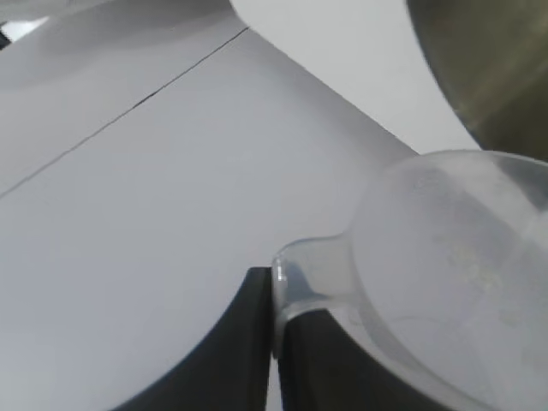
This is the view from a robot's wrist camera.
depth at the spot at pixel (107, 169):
60.5 centimeters
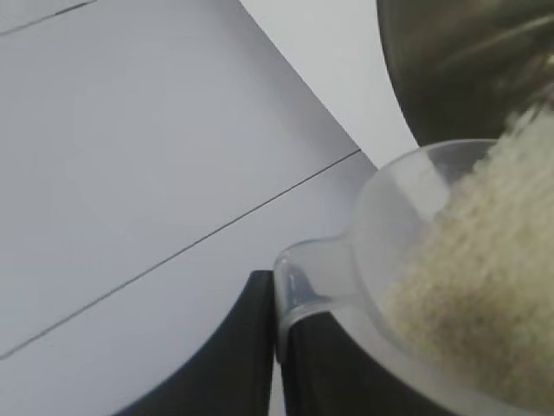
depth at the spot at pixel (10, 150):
51.3 centimeters
